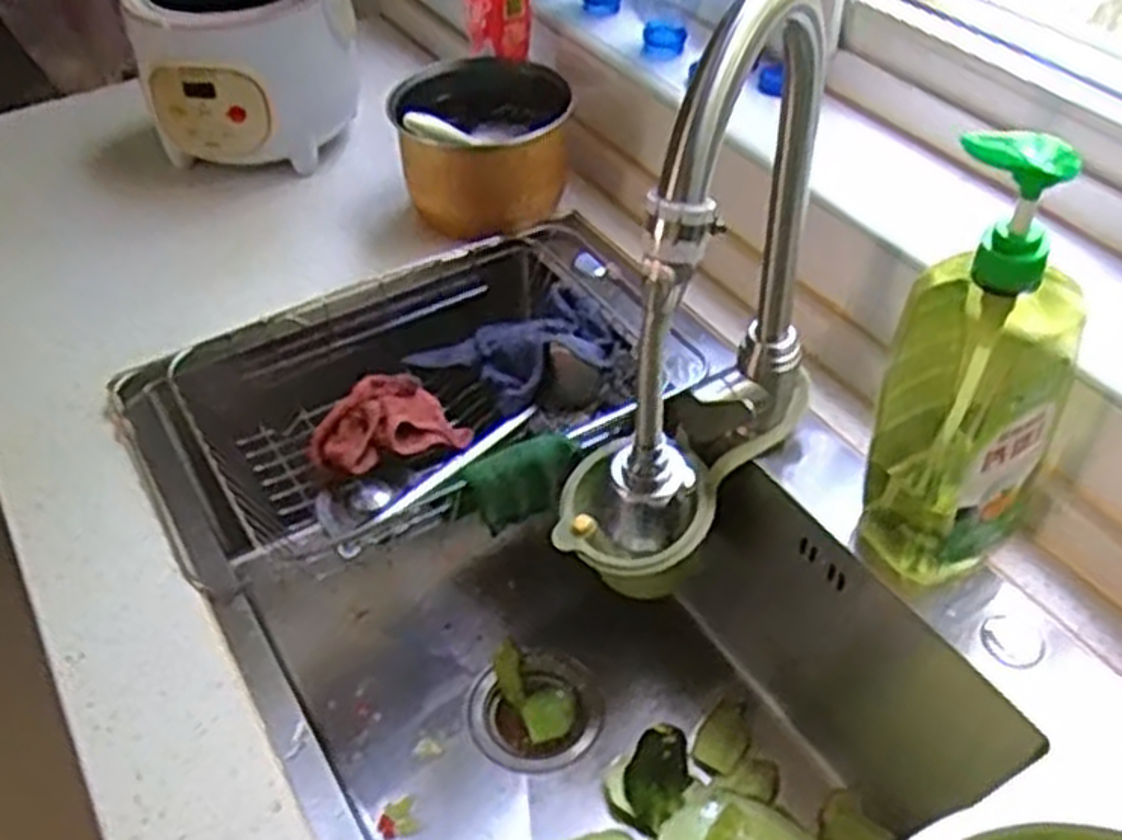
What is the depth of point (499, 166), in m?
0.90
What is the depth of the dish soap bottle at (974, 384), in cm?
61.5
